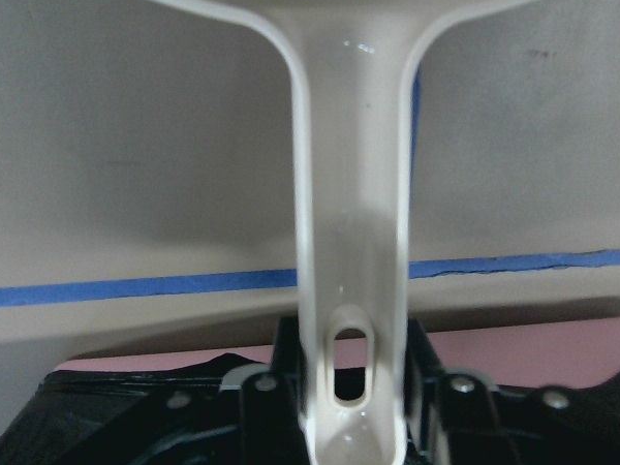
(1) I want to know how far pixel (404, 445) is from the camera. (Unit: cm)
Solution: 13.6
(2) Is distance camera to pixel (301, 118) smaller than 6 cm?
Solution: No
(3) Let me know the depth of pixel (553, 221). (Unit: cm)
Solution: 21.3
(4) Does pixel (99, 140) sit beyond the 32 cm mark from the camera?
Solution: No
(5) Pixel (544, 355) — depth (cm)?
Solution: 21.4
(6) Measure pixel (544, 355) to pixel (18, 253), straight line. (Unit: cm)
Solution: 23.2
